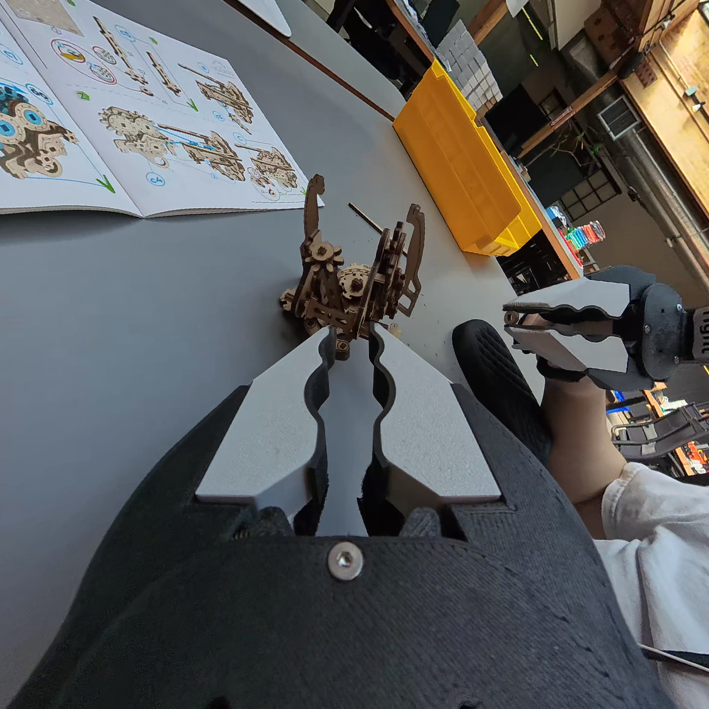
### Which of the model seen at column 356, row 284 or the grey bench seen at column 153, row 326 is the shorter distance from the camera?
The grey bench.

### I'm trying to tell which is farther from the camera, the booklet seen at column 126, row 115 or the point at column 480, row 82.
The point at column 480, row 82.

### Checking: how far is the point at column 363, row 50 from my camera right now? No need to be exact. Write numbers in words.
Two thousand two hundred forty millimetres.

### So which is further, the point at column 10, row 556 or the point at column 217, row 382?
The point at column 217, row 382.

### Identify whichever of the point at column 468, row 462 and the point at column 69, row 44 lies farther from the camera.
The point at column 69, row 44.

